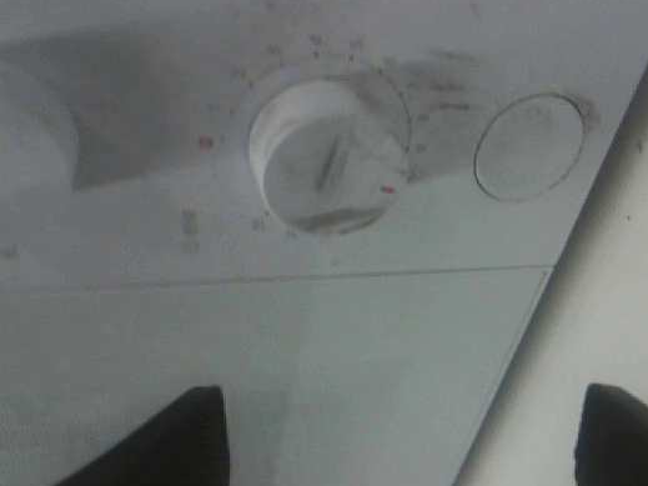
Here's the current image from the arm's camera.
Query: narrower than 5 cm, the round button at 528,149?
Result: yes
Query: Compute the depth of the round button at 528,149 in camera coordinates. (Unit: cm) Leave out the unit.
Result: 18.4
